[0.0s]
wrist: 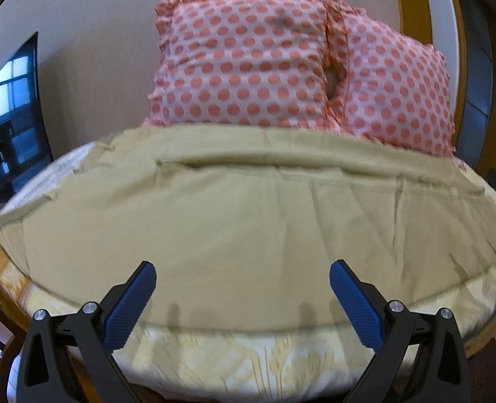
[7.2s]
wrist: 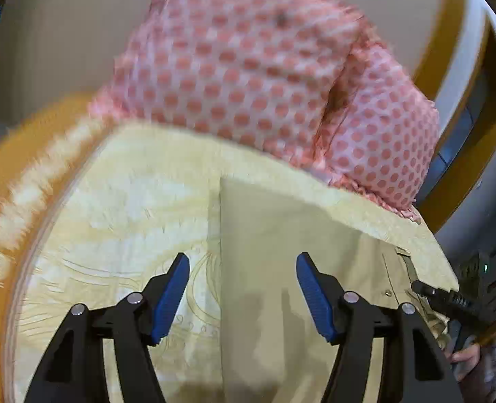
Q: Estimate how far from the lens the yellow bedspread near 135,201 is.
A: roughly 0.210 meters
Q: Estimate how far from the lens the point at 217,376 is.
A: roughly 0.117 meters
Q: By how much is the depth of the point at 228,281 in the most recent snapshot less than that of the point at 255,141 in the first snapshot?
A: 0.200 meters
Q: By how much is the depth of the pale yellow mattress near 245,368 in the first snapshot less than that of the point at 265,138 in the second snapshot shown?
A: 0.301 meters
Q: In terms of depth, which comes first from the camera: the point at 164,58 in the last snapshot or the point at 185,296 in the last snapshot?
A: the point at 185,296 in the last snapshot
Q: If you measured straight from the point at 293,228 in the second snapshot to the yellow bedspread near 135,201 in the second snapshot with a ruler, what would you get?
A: roughly 0.192 meters
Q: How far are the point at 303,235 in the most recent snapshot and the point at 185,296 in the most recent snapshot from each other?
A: roughly 0.163 meters
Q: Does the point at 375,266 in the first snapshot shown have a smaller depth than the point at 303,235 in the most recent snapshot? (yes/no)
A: yes
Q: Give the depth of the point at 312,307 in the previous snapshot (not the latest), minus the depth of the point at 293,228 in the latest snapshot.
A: -0.126 meters
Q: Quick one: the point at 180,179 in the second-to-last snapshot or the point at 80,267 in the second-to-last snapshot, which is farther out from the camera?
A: the point at 180,179 in the second-to-last snapshot
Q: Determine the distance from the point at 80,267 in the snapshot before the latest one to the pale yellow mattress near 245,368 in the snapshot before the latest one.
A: roughly 0.173 meters
